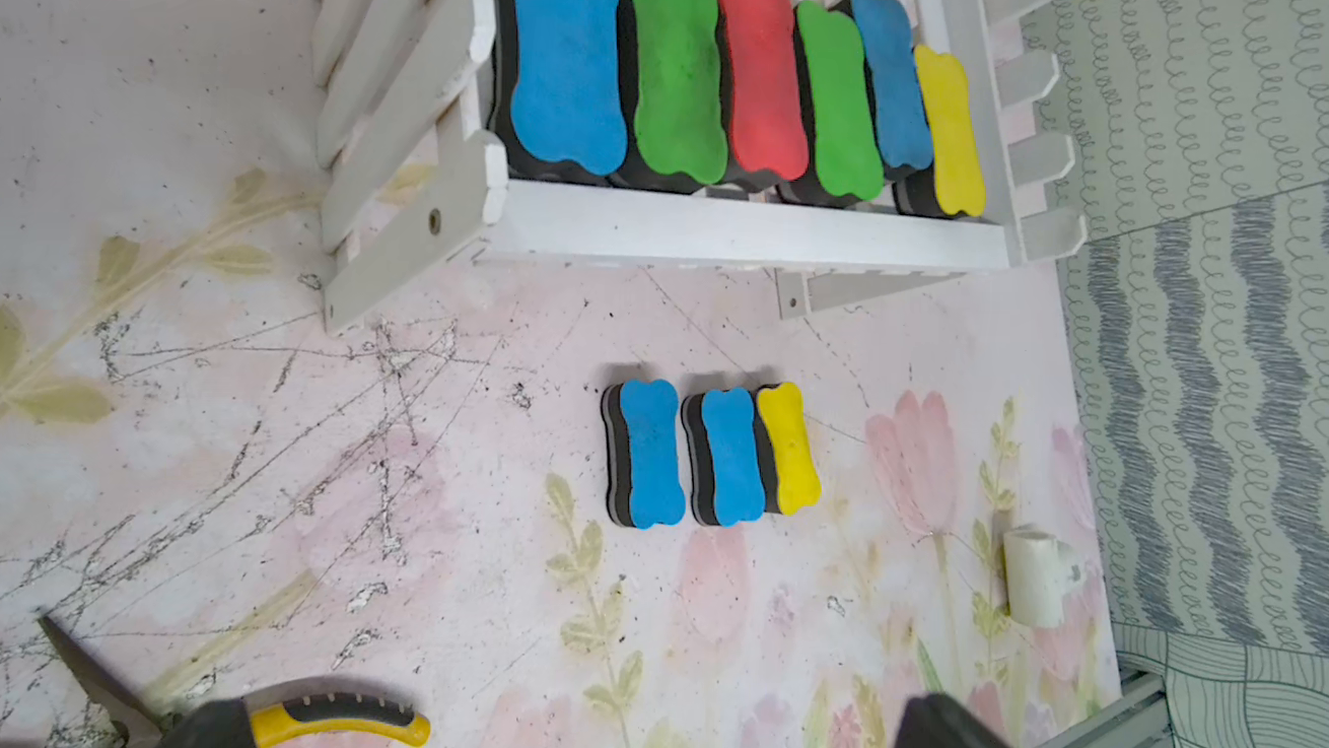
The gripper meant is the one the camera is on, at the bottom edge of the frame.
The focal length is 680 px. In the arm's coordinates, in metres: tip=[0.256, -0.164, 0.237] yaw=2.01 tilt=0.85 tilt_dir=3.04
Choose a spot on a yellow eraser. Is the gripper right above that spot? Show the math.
Yellow eraser: pixel (794, 486)
Going straight down, the gripper lands at: (306, 594)
Gap right in the picture ≈ 0.266 m
Gap up in the picture ≈ 0.045 m
Picture right, in the arm's axes = (cos(yaw), sin(yaw)) = (cos(2.01), sin(2.01)) = (-0.425, 0.905)
Picture up, in the arm's axes = (-sin(yaw), cos(yaw)) = (-0.905, -0.425)
Move = gap right × picture right + gap up × picture up = 0.266 × (-0.425, 0.905) + 0.045 × (-0.905, -0.425) = (-0.154, 0.222) m
Goal = tip + move = (0.256, -0.164) + (-0.154, 0.222) = (0.102, 0.058) m
Distance to move = √((-0.154)² + 0.222²) = 0.270 m
Lined up (within 0.02 m)? 0.270 ≥ 0.02, so no
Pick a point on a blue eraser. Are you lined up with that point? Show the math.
Blue eraser: pixel (638, 406)
Going straight down, the gripper lands at: (306, 594)
Gap right in the picture ≈ 0.155 m
Gap up in the picture ≈ 0.082 m
Picture right, in the arm's axes = (cos(yaw), sin(yaw)) = (cos(2.01), sin(2.01)) = (-0.425, 0.905)
Picture up, in the arm's axes = (-sin(yaw), cos(yaw)) = (-0.905, -0.425)
Move = gap right × picture right + gap up × picture up = 0.155 × (-0.425, 0.905) + 0.082 × (-0.905, -0.425) = (-0.140, 0.105) m
Goal = tip + move = (0.256, -0.164) + (-0.140, 0.105) = (0.116, -0.059) m
Distance to move = √((-0.140)² + 0.105²) = 0.175 m
Lined up (within 0.02 m)? 0.175 ≥ 0.02, so no
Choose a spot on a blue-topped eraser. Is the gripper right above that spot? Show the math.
Blue-topped eraser: pixel (903, 135)
Going straight down, the gripper lands at: (306, 594)
Gap right in the picture ≈ 0.190 m
Gap up in the picture ≈ 0.169 m
Picture right, in the arm's axes = (cos(yaw), sin(yaw)) = (cos(2.01), sin(2.01)) = (-0.425, 0.905)
Picture up, in the arm's axes = (-sin(yaw), cos(yaw)) = (-0.905, -0.425)
Move = gap right × picture right + gap up × picture up = 0.190 × (-0.425, 0.905) + 0.169 × (-0.905, -0.425) = (-0.234, 0.100) m
Goal = tip + move = (0.256, -0.164) + (-0.234, 0.100) = (0.022, -0.064) m
Distance to move = √((-0.234)² + 0.100²) = 0.254 m
Lined up (within 0.02 m)? 0.254 ≥ 0.02, so no
